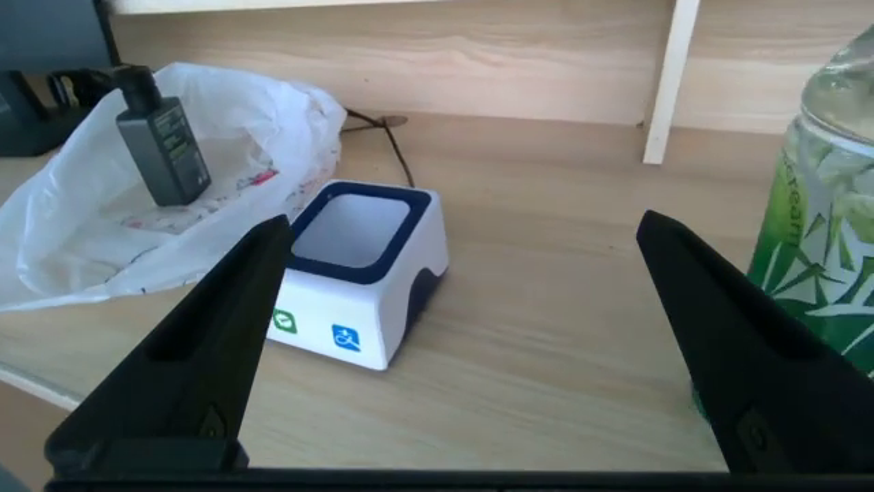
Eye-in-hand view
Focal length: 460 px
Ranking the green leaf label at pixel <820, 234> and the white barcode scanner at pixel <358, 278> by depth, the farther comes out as the white barcode scanner.
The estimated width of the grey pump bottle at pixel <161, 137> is 6.2 centimeters.
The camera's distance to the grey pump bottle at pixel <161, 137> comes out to 44.7 centimeters.
